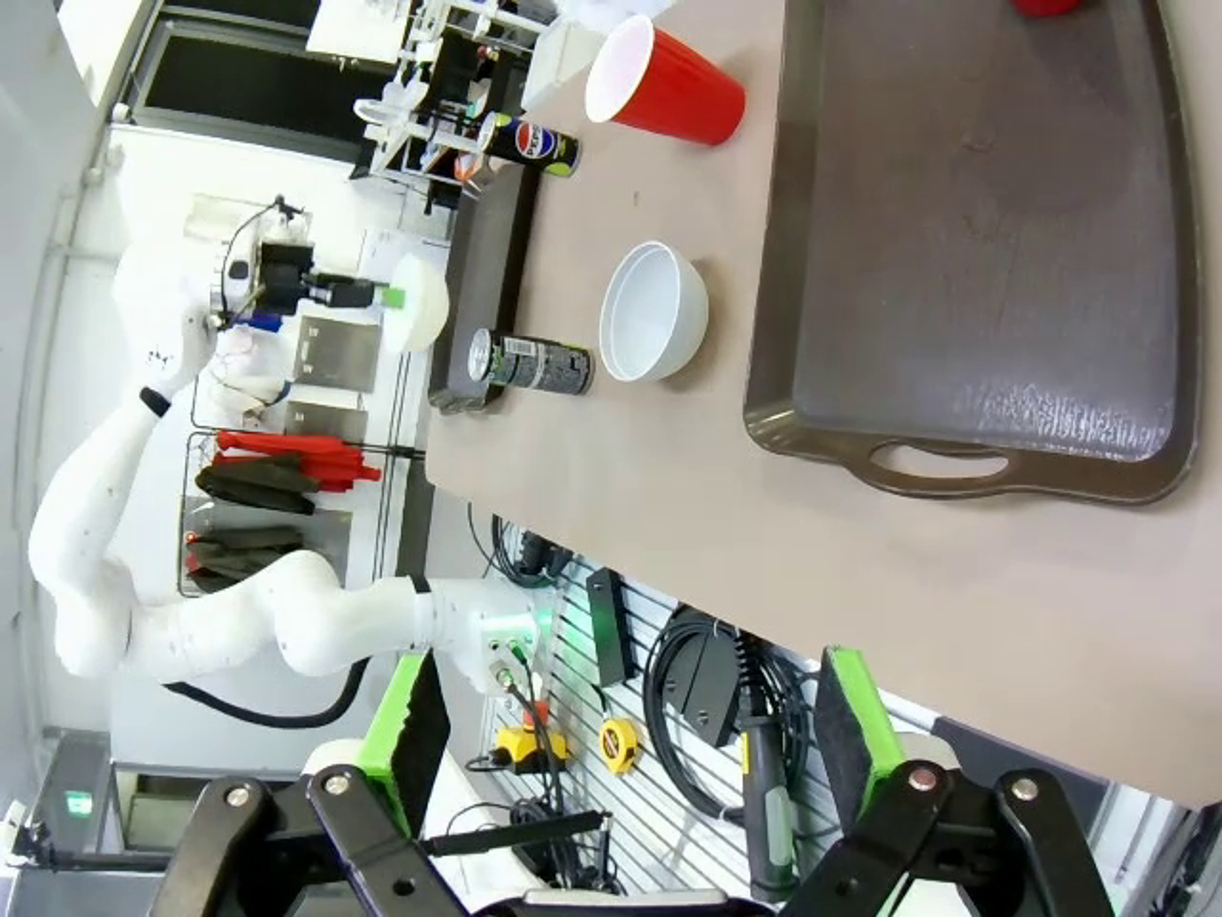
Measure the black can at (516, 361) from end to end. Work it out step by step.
True size ~ 12.0 cm
Edge pixels: (471, 353), (591, 375)
Apparent size = sqrt((591 - 471)**2 + (375 - 353)**2) = 122 px
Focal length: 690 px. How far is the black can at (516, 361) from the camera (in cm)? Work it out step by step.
Depth = focal length * true size / apparent size = 690 * 12.0 / 122 = 67.9 cm
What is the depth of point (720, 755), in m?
0.669
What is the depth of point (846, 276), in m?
0.407
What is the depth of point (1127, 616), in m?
0.244
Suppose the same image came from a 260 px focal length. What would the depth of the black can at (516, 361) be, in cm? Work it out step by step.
Depth = focal length * true size / apparent size = 260 * 12.0 / 122 = 25.6 cm
